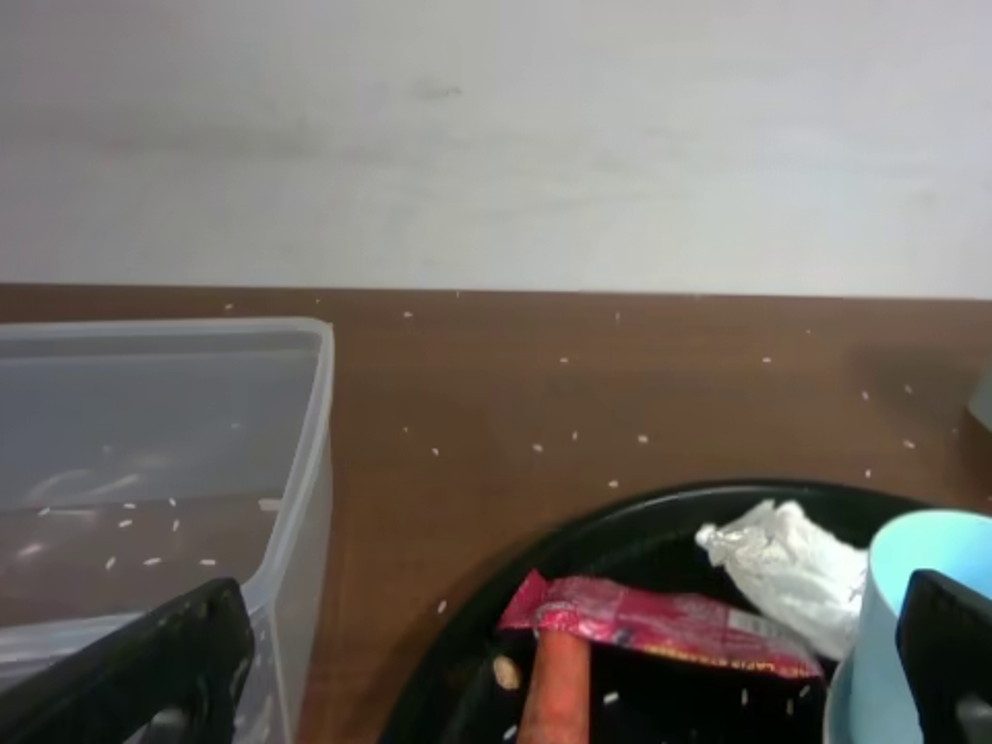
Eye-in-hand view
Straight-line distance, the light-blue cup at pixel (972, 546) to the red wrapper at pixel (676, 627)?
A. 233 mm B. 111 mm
B
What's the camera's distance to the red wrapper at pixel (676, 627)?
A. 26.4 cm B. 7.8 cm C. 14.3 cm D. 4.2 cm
A
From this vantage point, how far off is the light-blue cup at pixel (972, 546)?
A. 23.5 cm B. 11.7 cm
A
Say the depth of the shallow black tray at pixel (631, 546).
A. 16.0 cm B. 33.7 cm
B
